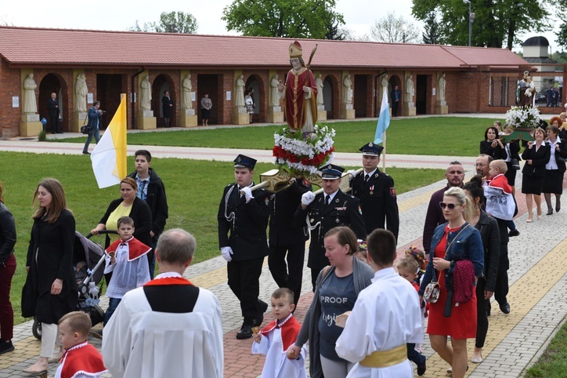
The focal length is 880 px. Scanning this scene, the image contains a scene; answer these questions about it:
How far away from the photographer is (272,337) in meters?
6.88

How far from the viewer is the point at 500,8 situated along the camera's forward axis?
71659 mm

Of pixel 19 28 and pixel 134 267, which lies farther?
pixel 19 28

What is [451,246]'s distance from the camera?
7.28 metres

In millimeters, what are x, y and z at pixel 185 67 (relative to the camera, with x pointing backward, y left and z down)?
(-41874, 4614, -5726)

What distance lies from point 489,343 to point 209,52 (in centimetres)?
3589

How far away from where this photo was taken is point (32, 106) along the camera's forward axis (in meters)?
35.9

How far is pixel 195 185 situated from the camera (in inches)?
834

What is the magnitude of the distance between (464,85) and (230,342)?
51.8 metres

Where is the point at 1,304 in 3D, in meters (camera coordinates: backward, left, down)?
(-8.71, 2.77, 1.14)

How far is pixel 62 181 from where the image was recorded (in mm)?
21286

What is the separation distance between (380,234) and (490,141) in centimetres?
1155

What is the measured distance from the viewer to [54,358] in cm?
846

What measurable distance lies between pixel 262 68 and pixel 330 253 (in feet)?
132

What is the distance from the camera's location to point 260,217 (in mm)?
9438

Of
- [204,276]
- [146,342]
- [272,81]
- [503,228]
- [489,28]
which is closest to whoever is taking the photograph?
[146,342]

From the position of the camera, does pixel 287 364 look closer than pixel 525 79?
Yes

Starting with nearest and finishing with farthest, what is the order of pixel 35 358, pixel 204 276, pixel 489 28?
pixel 35 358 → pixel 204 276 → pixel 489 28

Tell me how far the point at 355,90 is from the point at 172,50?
15.4 m

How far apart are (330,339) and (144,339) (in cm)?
154

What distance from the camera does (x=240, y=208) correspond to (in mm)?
9462

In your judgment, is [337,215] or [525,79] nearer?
[337,215]

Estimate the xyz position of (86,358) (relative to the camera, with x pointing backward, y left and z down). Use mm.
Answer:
(-6182, 1376, 1179)
